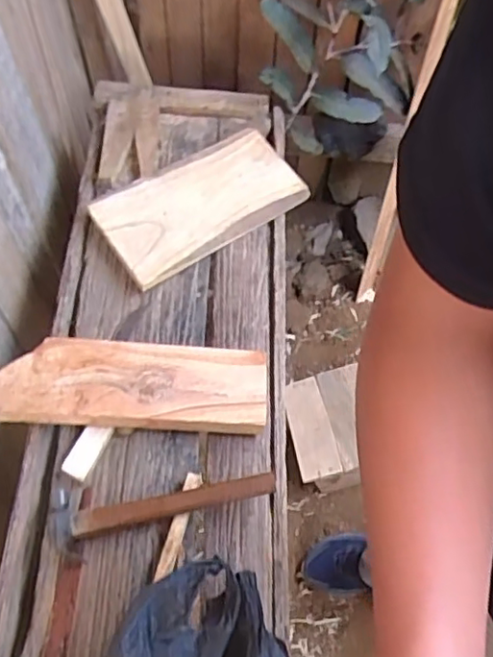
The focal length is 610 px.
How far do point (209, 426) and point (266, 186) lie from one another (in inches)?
16.91

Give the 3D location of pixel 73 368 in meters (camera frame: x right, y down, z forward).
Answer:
(-0.230, 0.053, 0.822)

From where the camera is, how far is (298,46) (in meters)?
1.155

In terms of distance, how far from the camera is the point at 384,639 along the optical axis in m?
0.300

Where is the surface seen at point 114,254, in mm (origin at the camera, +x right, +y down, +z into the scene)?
(-202, -115, 944)

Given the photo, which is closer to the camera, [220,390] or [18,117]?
[220,390]

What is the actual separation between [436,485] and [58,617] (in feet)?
1.877

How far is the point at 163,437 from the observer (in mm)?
826

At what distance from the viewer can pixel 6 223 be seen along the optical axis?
3.182ft

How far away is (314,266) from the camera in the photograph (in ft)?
5.428

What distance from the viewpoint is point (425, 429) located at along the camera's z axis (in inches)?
12.26

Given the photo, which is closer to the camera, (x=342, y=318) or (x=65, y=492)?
(x=65, y=492)

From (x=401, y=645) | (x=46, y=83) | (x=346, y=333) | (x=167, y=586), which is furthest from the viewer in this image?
(x=346, y=333)

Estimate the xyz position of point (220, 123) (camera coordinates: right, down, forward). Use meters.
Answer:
(-0.045, -0.371, 1.096)

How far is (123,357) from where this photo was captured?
2.753 ft

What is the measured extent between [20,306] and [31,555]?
1.443 feet

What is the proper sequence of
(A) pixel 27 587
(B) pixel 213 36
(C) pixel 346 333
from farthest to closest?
(C) pixel 346 333 → (B) pixel 213 36 → (A) pixel 27 587

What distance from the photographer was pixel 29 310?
1.089 m

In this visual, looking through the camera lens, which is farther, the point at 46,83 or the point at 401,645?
the point at 46,83

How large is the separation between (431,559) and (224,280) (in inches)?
26.97

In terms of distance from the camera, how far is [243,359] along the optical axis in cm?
85.1

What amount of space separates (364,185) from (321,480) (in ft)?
2.780

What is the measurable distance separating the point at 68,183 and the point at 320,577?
947 millimetres
